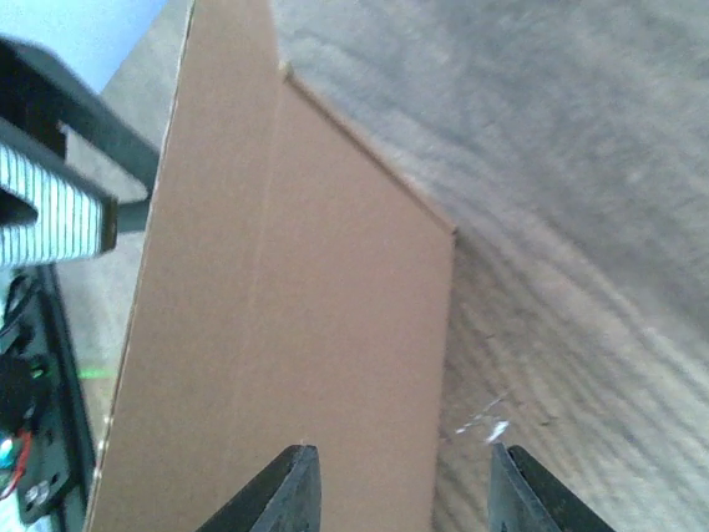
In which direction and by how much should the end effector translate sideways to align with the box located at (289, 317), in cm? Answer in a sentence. The off-center distance of the box located at (289, 317) from the gripper centerline is 3.4 centimeters to the left.
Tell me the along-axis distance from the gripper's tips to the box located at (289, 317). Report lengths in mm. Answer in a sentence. The axial distance from the jaws to the box located at (289, 317) is 56 millimeters.
